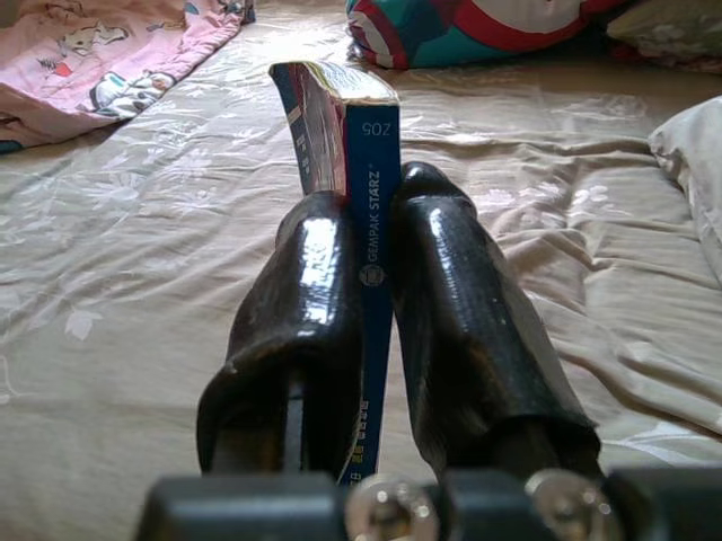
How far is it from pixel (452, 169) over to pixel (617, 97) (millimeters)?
About 344 mm
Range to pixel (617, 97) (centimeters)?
About 73.0 cm
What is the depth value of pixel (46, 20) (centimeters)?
About 116.4 cm
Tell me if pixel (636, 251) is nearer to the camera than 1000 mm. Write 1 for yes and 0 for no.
1
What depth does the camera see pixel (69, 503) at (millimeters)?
About 322 mm
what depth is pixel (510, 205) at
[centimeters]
About 55.3 cm
